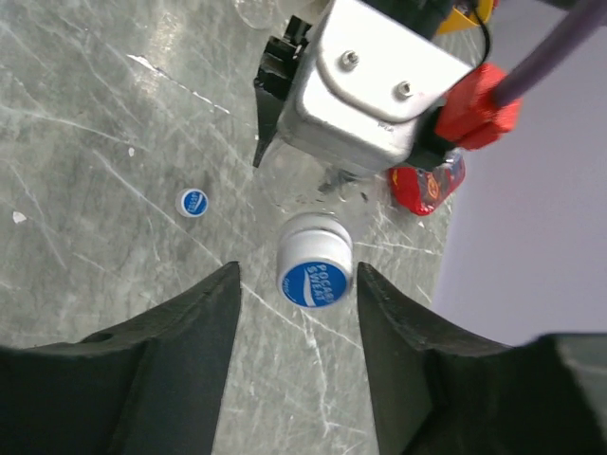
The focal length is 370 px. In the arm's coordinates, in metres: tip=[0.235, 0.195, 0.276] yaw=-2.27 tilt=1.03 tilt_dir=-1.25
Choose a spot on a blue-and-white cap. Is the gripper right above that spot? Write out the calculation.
Blue-and-white cap: at (315, 267)
Spot straight below the gripper: (297, 271)
Error right in the image ≈ -0.001 m
Error up in the image ≈ 0.003 m
Image right, in the arm's axes = (cos(yaw), sin(yaw)) = (cos(-2.27), sin(-2.27)) = (-0.644, -0.765)
Image up, in the arm's axes = (-sin(yaw), cos(yaw)) = (0.765, -0.644)
Move = error right · image right + error up · image up = -0.001 · (-0.644, -0.765) + 0.003 · (0.765, -0.644) = (0.003, -0.001) m
Target = tip + move = (0.235, 0.195) + (0.003, -0.001) = (0.238, 0.194) m
Distance to move = √(0.003² + (-0.001)²) = 0.003 m
Lined up (within 0.02 m)? 0.003 < 0.02, so yes
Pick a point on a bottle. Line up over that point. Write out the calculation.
Bottle: at (317, 208)
Spot straight below the gripper: (297, 271)
Error right in the image ≈ 0.013 m
Error up in the image ≈ 0.025 m
Image right, in the arm's axes = (cos(yaw), sin(yaw)) = (cos(-2.27), sin(-2.27)) = (-0.644, -0.765)
Image up, in the arm's axes = (-sin(yaw), cos(yaw)) = (0.765, -0.644)
Move = error right · image right + error up · image up = 0.013 · (-0.644, -0.765) + 0.025 · (0.765, -0.644) = (0.011, -0.026) m
Target = tip + move = (0.235, 0.195) + (0.011, -0.026) = (0.246, 0.169) m
Distance to move = √(0.011² + (-0.026)²) = 0.028 m
Already lined up (within 0.02 m)? 0.028 ≥ 0.02, so no
